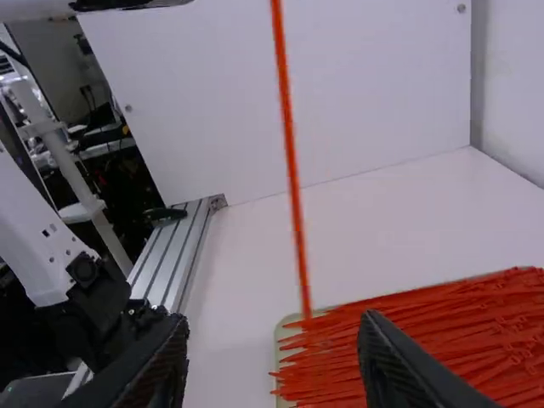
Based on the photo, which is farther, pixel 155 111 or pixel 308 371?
pixel 155 111

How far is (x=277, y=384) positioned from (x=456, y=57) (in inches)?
28.44

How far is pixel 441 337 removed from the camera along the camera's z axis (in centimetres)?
39.1

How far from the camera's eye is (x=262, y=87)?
0.717 meters

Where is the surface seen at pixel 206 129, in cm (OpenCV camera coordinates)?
(-15.0, -17.8, 75.9)

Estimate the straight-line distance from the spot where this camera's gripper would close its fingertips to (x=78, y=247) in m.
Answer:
0.341

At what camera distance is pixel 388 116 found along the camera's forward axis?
755mm

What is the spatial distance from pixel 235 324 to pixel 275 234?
228 millimetres

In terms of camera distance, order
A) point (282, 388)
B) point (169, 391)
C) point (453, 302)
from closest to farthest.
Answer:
point (169, 391), point (282, 388), point (453, 302)

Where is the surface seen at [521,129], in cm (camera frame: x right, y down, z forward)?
(48.5, -15.3, 64.4)

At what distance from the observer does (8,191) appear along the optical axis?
305 mm

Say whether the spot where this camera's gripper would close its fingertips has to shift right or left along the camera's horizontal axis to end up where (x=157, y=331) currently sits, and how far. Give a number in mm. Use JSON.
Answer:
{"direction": "left", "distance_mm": 28}

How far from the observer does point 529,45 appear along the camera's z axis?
1.900 feet

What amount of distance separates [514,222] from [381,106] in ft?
1.174

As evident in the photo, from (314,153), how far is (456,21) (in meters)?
0.389

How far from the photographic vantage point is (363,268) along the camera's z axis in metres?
0.532

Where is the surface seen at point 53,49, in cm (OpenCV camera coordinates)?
(-92.0, -66.5, 138.5)

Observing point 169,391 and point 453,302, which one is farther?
point 453,302

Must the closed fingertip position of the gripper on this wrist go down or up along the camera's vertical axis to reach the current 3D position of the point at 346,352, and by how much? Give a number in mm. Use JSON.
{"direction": "down", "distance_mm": 142}

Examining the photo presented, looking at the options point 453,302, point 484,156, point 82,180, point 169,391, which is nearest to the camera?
point 169,391

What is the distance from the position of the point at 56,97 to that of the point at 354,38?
1281 mm

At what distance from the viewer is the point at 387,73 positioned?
711 millimetres

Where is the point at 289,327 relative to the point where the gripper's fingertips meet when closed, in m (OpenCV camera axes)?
(0.022, 0.133, 0.373)

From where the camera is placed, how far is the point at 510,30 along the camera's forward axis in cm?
61.6

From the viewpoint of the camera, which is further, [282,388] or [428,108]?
[428,108]

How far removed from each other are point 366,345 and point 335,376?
0.336 metres

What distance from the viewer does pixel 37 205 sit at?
0.331 m
